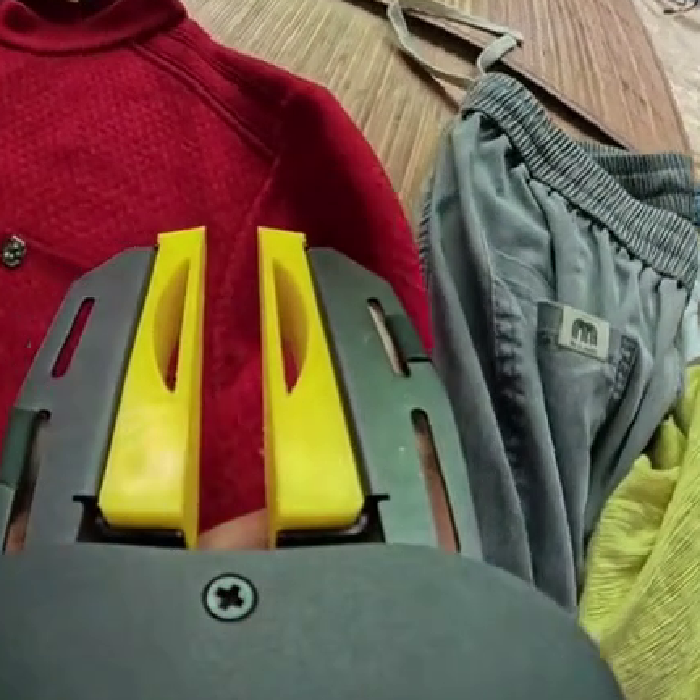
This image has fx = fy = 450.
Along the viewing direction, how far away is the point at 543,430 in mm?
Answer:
Somewhere near 194 mm.
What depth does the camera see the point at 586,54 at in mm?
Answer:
484 mm from the camera.
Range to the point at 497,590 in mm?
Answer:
It's roughly 57 mm from the lens.
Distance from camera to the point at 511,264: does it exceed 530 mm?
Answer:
no
